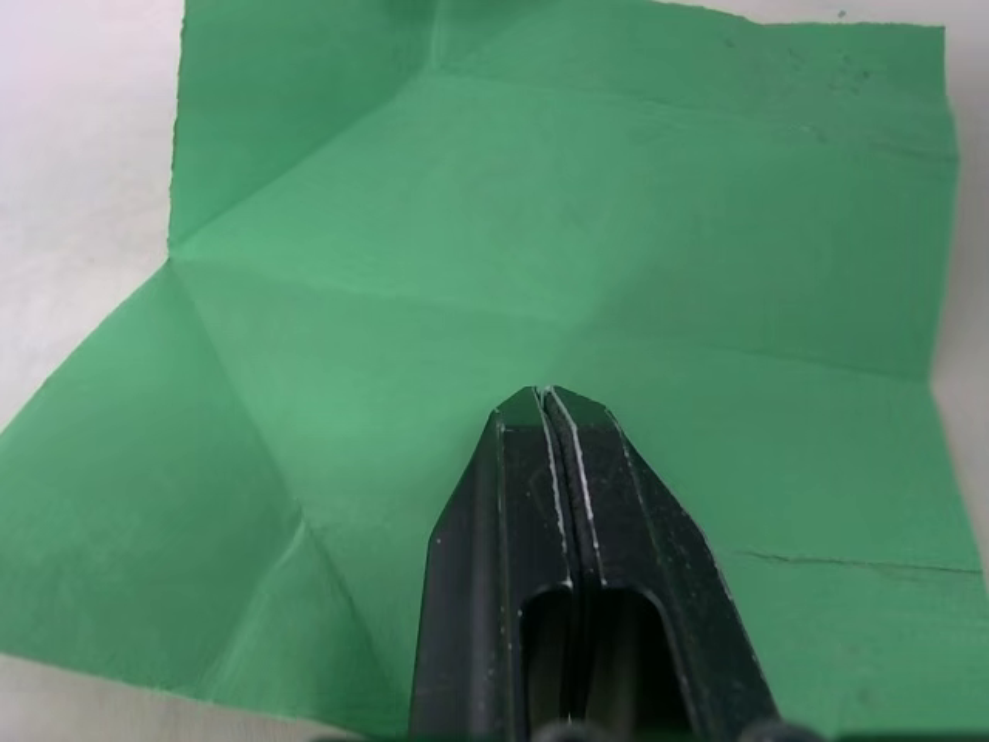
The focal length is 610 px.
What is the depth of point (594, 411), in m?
0.08
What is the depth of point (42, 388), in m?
0.11
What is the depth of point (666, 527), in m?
0.07
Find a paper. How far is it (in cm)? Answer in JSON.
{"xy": [368, 328], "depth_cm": 11.2}
